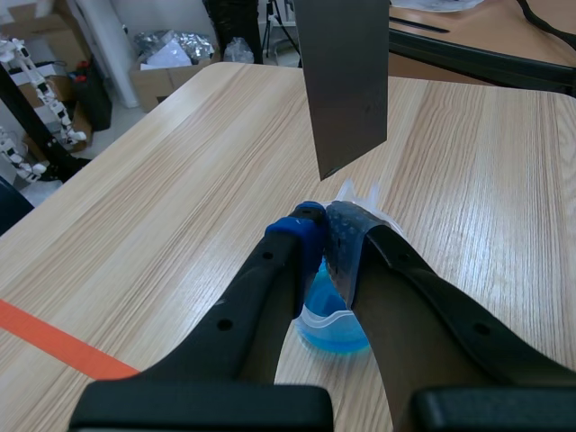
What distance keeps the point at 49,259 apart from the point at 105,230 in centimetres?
6.2

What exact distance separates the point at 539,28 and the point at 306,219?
0.790 metres

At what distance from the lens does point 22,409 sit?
26.9cm

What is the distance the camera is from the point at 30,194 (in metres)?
1.658

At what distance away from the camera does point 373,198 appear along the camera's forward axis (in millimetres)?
393

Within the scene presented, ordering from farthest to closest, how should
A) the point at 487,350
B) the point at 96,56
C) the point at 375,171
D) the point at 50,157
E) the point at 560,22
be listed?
the point at 96,56 → the point at 50,157 → the point at 560,22 → the point at 375,171 → the point at 487,350

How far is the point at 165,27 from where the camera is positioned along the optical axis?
233.7 centimetres

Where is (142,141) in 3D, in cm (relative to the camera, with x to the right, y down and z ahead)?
(-22.0, -11.9, 52.1)

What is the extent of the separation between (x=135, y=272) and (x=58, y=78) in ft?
6.928

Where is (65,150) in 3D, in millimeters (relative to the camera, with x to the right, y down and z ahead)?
(-1171, -372, 1818)

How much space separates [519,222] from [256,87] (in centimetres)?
44.9

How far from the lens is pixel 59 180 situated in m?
1.794

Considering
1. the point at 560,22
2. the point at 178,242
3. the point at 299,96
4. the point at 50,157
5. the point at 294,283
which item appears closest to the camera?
the point at 294,283

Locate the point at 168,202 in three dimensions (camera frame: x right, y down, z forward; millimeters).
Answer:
(-145, -23, 420)

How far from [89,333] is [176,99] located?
1.405 ft

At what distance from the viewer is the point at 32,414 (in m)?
0.265

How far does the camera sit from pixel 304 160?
452 millimetres

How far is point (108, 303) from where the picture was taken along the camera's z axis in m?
0.328

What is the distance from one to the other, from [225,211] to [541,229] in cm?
32.5

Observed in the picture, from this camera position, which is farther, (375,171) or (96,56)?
(96,56)

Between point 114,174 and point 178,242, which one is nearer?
point 178,242

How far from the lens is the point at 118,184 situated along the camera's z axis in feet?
1.485
